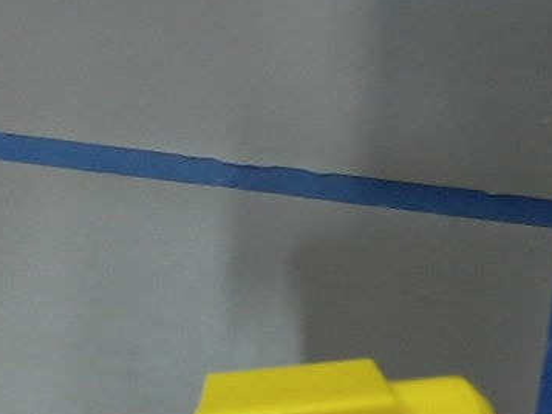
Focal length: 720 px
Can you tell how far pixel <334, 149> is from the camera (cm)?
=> 26 cm
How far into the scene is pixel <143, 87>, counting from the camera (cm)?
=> 26 cm
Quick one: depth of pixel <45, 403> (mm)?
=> 268 mm
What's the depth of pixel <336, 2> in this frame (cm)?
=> 26 cm
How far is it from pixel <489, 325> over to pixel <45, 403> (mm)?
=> 166 mm
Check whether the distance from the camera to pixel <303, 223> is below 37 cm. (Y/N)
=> Y
